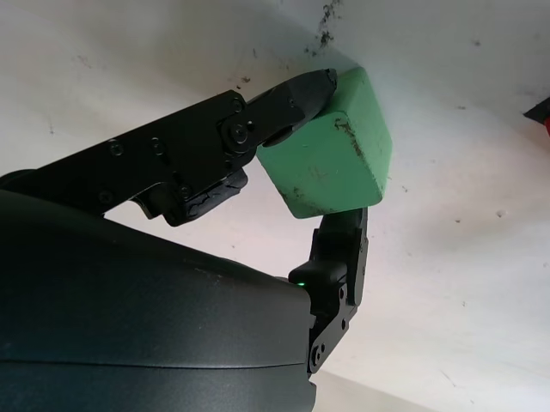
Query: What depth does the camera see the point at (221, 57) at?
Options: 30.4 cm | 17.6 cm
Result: 17.6 cm
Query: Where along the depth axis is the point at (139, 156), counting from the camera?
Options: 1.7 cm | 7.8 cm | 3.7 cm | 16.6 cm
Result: 7.8 cm
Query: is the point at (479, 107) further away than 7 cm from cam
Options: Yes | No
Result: Yes
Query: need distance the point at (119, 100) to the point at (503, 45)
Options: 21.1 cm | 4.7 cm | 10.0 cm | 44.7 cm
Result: 21.1 cm
